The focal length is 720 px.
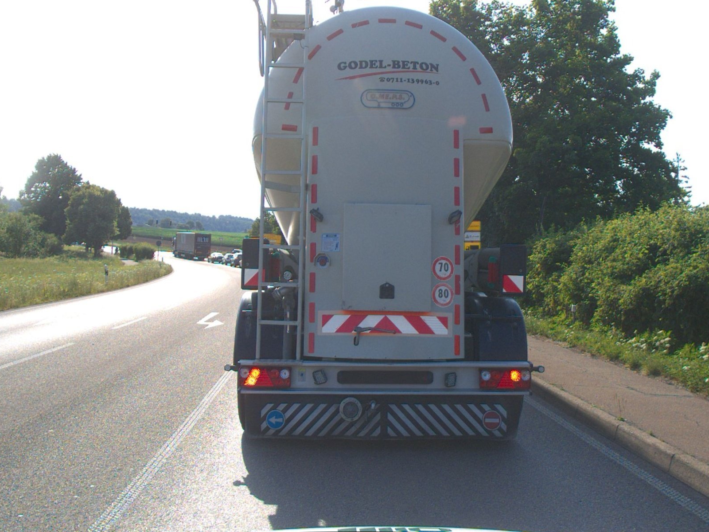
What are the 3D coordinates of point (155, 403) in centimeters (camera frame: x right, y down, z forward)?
(-212, 140, 766)

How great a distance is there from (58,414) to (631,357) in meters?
7.71

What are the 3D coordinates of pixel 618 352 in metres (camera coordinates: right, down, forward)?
(4.14, 1.29, 11.21)

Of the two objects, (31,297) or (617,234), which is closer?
(617,234)

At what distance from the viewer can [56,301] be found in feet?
79.9

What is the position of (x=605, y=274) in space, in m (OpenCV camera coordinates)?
(4.78, 0.15, 13.59)

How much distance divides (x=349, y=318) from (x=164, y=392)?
3414 mm

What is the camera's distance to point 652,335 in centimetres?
1123

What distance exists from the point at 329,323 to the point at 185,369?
4.97 metres

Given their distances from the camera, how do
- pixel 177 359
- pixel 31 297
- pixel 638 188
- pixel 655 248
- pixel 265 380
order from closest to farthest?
1. pixel 265 380
2. pixel 177 359
3. pixel 655 248
4. pixel 31 297
5. pixel 638 188

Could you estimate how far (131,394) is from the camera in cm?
817

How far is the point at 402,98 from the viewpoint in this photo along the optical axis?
241 inches

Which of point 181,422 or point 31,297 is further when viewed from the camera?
point 31,297

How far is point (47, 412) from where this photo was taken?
7.16 metres

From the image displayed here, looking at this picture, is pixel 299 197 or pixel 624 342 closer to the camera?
pixel 299 197

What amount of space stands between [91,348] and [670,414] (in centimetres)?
916

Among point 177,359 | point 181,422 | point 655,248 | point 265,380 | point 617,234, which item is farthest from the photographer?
point 617,234

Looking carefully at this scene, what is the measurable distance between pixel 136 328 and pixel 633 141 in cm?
1890

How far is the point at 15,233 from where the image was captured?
71143 mm

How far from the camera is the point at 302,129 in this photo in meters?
6.24

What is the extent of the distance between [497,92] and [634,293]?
258 inches

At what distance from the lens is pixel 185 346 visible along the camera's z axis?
12742 mm

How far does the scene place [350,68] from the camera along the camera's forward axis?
6.17 metres
